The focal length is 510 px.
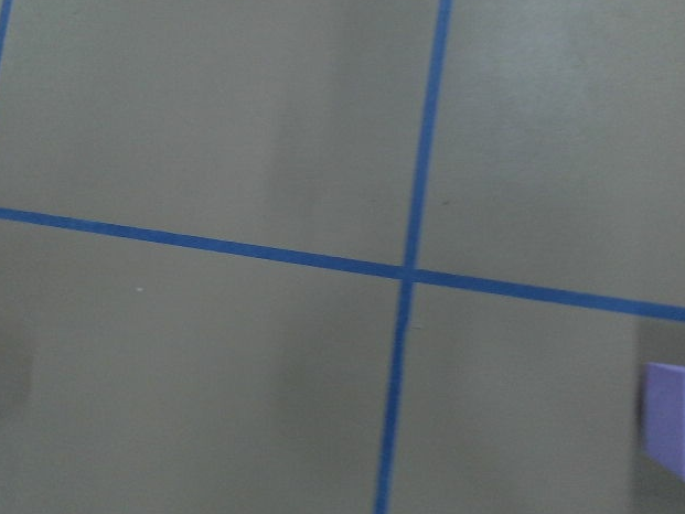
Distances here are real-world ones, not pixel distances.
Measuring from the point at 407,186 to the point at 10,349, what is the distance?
36.4 cm

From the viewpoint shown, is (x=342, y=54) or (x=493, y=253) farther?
(x=342, y=54)

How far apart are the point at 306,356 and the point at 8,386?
26.3 centimetres

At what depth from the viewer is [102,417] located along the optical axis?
41.4cm

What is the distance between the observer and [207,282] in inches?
16.12

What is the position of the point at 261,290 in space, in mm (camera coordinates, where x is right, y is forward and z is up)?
(-64, 401, -27)

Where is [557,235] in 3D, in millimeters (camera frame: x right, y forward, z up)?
(155, 368, 16)

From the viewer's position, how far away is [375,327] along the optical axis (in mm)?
384

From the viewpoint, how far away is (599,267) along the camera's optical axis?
361 millimetres

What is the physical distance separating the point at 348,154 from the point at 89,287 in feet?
0.797

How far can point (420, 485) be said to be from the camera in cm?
36.7

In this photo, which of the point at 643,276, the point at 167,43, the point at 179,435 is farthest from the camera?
the point at 167,43

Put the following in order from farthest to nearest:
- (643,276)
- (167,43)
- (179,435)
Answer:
(167,43)
(179,435)
(643,276)

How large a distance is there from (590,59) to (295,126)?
0.748 feet

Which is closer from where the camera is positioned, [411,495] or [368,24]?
[411,495]

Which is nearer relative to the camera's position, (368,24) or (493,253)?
(493,253)

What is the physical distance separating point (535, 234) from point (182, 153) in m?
0.288

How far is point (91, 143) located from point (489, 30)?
0.343 m

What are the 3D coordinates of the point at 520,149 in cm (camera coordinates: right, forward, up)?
(13.2, 37.9, 8.0)

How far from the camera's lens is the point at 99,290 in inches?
16.74

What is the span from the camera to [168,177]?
42.5 centimetres

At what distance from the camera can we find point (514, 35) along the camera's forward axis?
387mm

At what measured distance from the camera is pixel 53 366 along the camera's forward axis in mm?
426
